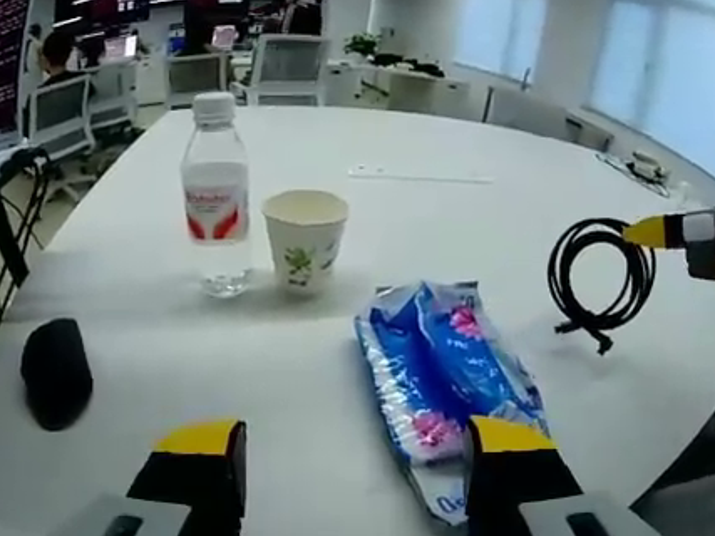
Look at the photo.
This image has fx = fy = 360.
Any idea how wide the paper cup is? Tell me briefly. Around 5.9 cm, I'd say.
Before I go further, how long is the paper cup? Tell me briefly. around 9.4 cm
